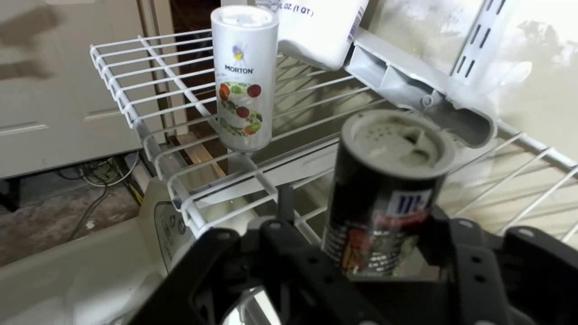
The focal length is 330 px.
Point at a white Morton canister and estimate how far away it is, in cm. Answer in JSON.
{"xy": [244, 24], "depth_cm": 19.7}
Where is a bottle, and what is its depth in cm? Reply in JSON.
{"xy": [319, 23], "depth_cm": 30.7}
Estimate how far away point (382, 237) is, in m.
0.126
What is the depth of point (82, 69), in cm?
144.9
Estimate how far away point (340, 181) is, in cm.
12.7
